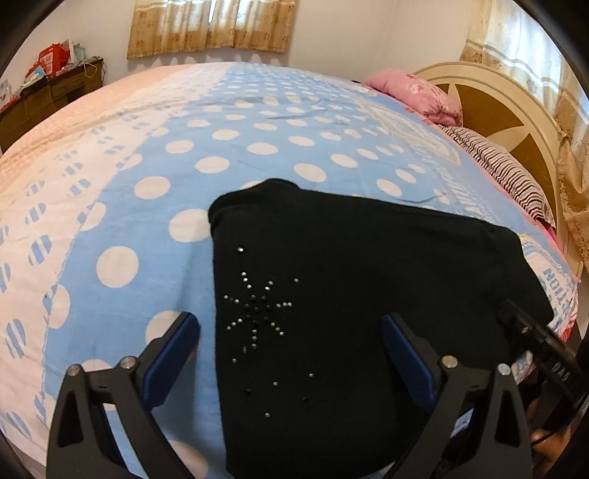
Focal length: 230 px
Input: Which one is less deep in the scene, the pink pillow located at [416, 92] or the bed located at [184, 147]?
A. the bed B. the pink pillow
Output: A.
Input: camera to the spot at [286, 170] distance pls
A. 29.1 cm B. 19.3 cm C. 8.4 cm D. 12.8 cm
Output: B.
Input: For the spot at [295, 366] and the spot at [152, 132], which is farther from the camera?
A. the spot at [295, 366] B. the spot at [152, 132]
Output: B.
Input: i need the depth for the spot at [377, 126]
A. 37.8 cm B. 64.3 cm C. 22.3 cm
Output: A.
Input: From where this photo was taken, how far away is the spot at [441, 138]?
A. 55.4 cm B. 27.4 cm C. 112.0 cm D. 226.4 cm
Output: A.
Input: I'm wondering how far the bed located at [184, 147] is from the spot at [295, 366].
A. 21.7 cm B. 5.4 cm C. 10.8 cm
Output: A.
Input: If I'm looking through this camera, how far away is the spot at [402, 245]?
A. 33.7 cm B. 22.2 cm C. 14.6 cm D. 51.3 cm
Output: C.
